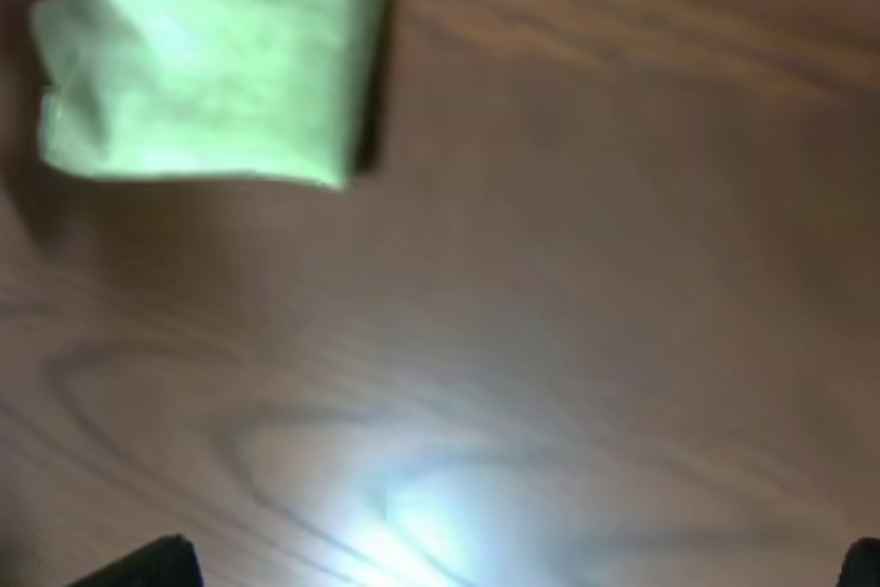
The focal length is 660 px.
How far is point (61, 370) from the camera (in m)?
0.373
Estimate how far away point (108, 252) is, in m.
0.366
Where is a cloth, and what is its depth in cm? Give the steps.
Location: (204, 84)
Edge pixels: (45, 89), (385, 89)
Apparent size = 385 - 45 = 340 px
Real size ≈ 16.9 cm
Depth = focal length * real size / apparent size = 660 * 16.9 / 340 = 32.8 cm
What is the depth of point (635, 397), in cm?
29.3
